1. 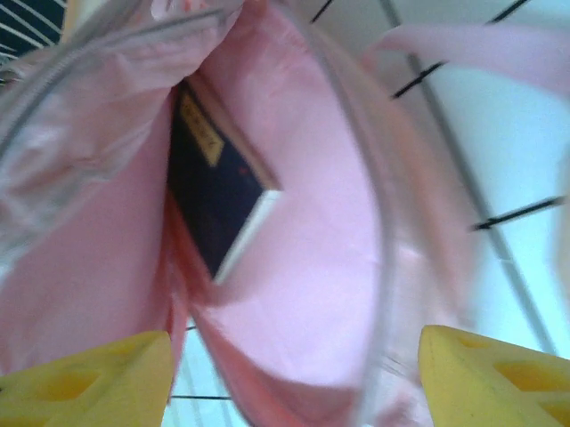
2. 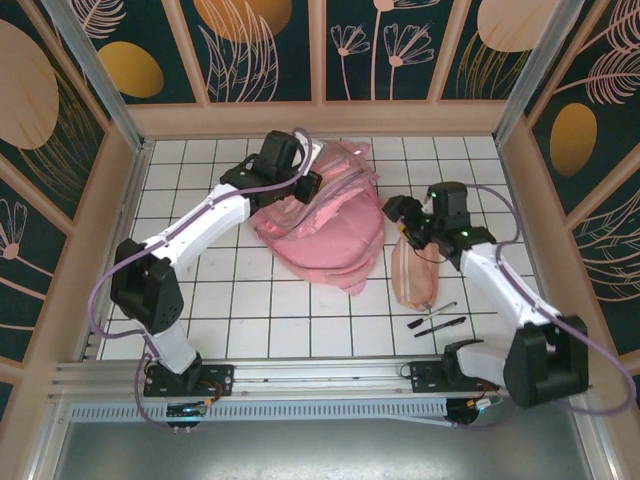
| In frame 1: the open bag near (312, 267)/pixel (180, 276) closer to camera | open bag near (312, 267) |
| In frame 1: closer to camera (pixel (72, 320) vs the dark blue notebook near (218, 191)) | pixel (72, 320) |
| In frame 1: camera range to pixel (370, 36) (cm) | 24.6 |
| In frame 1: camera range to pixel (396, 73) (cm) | 23.4 |
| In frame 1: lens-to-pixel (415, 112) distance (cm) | 22.7 |
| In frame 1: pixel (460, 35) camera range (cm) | 20.2 |
